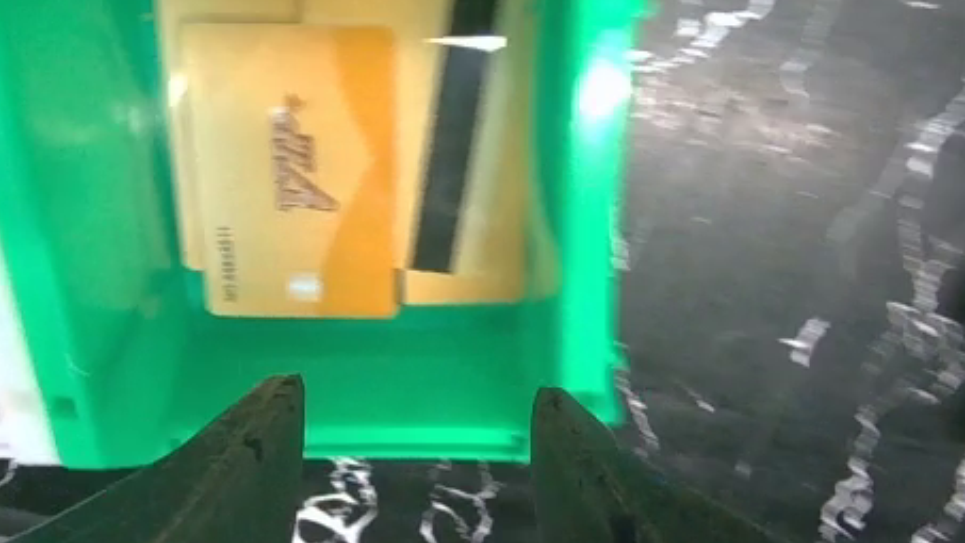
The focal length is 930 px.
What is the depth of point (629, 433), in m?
0.297
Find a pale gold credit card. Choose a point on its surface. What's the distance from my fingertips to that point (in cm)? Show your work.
Where the fingertips would meet: at (411, 404), depth ≈ 14.9 cm
Pale gold credit card: at (288, 84), depth ≈ 23.3 cm
Forward = object depth - fingertip depth = 23.3 - 14.9 = 8.4 cm
Right of the fingertips ≈ -3.2 cm
Down from the fingertips ≈ -7.1 cm
Total distance = sqrt(forward^2 + right^2 + down^2) = sqrt(8.4^2 + (-3.2)^2 + (-7.1)^2) = 11.5 cm
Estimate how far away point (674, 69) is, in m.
0.236
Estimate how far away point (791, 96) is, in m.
0.239
